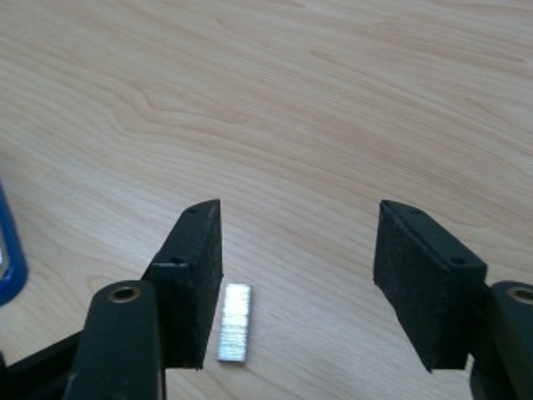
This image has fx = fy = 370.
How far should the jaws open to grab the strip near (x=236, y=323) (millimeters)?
13 mm.
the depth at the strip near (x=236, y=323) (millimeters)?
171 mm.
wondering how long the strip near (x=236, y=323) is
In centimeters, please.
3.4 cm.
